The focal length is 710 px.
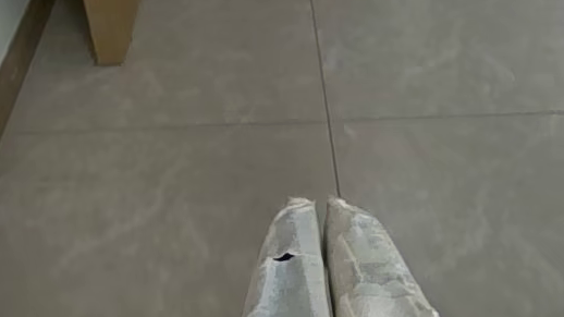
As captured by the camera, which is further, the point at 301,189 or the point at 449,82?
the point at 449,82

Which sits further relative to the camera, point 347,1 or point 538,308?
point 347,1

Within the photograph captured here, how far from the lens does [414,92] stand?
138.0 cm

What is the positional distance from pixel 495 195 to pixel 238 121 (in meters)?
0.469

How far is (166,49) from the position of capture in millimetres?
1518

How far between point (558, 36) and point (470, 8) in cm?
20.1

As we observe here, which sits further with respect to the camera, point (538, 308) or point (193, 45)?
point (193, 45)

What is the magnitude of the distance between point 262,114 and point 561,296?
2.008ft

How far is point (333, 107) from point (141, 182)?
391 millimetres

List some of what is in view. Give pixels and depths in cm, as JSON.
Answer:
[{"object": "floor", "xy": [170, 292], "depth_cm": 99.3}]

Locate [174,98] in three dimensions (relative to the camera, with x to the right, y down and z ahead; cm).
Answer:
(-20.7, -11.1, 137.8)

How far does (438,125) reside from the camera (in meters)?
1.297

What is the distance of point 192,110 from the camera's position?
1345mm

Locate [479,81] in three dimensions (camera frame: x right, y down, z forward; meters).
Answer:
(0.377, -0.144, 1.410)

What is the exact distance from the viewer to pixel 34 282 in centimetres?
100.9

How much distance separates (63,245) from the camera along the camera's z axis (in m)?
1.066

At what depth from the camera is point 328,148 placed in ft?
4.102

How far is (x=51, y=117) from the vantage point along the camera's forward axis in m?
1.332
